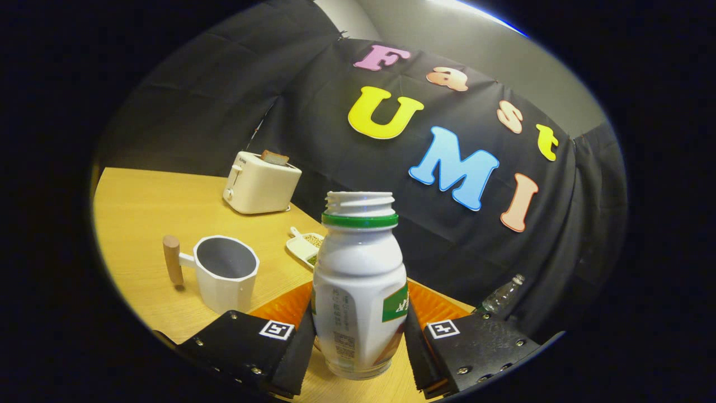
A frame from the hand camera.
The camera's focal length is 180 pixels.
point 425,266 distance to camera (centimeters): 68.9
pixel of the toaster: 260,183
